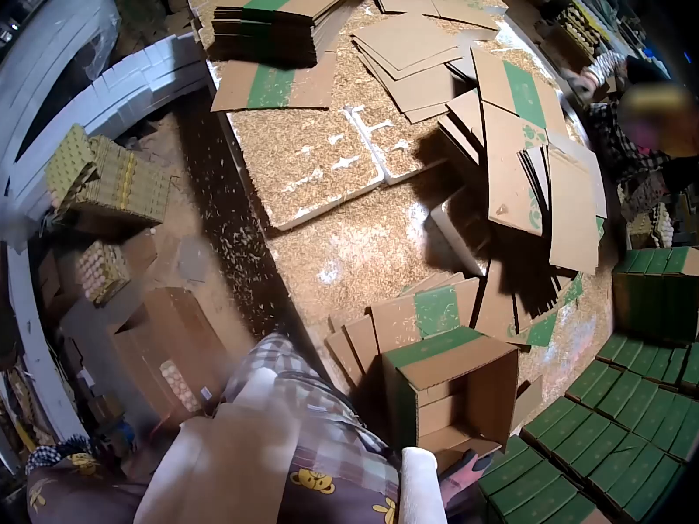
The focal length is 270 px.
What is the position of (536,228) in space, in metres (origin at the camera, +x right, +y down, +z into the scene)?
(0.345, -0.061, 0.404)

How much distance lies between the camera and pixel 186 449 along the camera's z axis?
0.442 feet

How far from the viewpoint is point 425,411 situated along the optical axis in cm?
51.1

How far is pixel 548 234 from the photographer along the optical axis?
0.397 metres

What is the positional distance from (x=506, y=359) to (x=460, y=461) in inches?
7.76

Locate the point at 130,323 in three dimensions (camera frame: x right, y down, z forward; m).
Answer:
(-0.971, 0.279, 0.879)

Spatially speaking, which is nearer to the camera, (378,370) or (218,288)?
(378,370)

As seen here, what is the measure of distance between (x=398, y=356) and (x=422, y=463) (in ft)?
0.783

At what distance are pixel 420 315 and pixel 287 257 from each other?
299 millimetres

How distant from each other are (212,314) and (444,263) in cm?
116.9

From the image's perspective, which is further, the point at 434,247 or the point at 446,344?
the point at 434,247

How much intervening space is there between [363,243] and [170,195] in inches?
49.61

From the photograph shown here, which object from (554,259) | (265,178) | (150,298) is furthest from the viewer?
(150,298)

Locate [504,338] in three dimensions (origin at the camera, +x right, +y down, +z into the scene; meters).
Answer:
(0.361, 0.176, 0.527)

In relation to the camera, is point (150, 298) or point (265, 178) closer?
point (265, 178)

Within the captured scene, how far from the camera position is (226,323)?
126.6 cm

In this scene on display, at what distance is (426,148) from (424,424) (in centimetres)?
60.8

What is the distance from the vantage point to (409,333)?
0.523 metres

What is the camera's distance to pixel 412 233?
58.6 cm

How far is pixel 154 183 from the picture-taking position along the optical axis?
1.075 metres

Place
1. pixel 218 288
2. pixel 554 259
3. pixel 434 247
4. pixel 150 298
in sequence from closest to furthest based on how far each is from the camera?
pixel 554 259, pixel 434 247, pixel 150 298, pixel 218 288

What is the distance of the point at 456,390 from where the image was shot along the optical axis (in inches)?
20.65

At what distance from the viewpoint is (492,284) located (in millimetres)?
509
